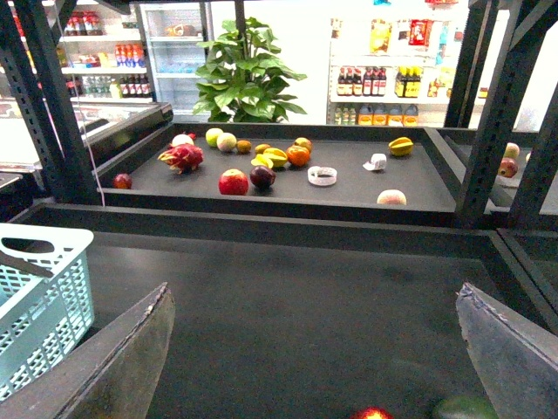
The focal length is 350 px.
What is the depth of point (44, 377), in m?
0.063
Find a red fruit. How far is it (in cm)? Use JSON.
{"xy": [233, 181], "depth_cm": 108.4}
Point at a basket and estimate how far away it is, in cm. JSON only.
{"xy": [45, 312], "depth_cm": 50.4}
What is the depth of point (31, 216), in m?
0.906
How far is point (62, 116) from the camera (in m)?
0.869
